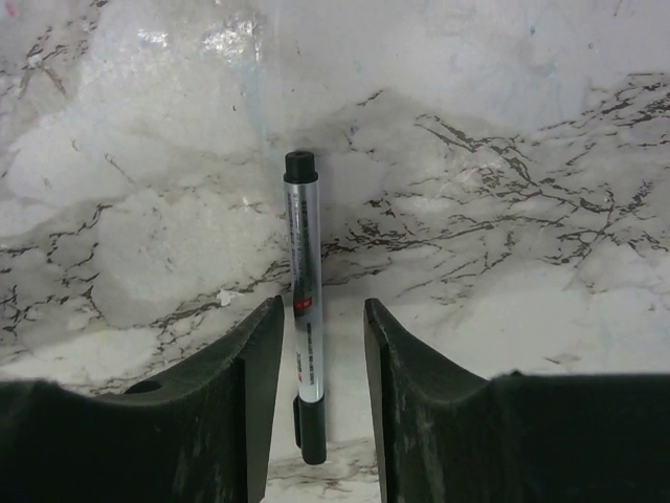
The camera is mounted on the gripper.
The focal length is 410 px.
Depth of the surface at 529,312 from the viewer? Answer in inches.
Around 6.1 inches

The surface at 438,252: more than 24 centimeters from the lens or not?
No

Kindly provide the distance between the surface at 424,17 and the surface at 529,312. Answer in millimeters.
Around 109 millimeters

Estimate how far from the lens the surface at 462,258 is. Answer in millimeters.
Around 144 millimeters

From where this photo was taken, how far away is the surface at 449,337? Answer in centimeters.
Around 16.2 centimeters

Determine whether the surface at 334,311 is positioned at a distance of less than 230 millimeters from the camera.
Yes

